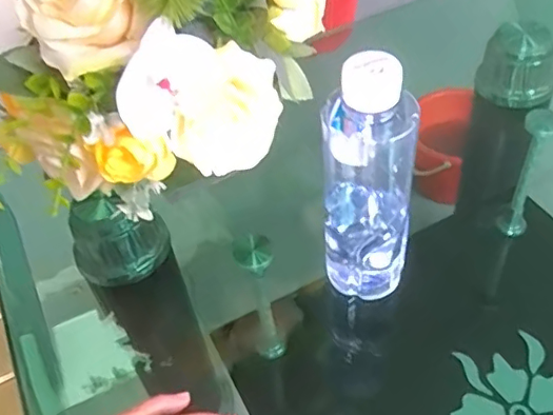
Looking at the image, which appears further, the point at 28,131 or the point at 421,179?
the point at 421,179

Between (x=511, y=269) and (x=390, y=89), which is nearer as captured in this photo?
(x=390, y=89)

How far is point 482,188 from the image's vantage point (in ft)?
2.544

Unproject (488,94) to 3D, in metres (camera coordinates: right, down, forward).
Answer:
(0.259, -0.139, 0.725)

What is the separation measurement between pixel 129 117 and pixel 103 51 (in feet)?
0.156

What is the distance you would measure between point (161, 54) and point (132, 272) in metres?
0.258

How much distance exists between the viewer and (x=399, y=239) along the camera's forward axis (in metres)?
0.405

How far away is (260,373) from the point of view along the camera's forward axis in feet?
2.177

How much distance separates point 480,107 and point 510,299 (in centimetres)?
40.4

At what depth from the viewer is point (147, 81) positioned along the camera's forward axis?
1.160 feet

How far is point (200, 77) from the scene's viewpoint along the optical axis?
1.228 feet

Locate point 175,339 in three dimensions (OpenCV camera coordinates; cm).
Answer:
(-10.0, 13.0, 58.7)

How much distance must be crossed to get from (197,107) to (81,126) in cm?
7.9

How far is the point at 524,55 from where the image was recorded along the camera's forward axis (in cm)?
66.5

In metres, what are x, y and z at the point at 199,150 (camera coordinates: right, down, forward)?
(-0.051, -0.038, 0.399)

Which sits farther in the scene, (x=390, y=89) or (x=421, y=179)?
(x=421, y=179)

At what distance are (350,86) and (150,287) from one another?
0.331 metres

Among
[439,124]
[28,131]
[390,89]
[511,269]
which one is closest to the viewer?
[390,89]

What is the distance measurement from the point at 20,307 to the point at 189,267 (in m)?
0.495

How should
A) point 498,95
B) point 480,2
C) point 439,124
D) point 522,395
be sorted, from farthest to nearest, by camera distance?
1. point 439,124
2. point 480,2
3. point 498,95
4. point 522,395

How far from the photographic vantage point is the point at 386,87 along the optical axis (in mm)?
315

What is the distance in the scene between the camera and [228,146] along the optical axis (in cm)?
40.5

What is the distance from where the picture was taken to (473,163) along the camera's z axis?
0.777m
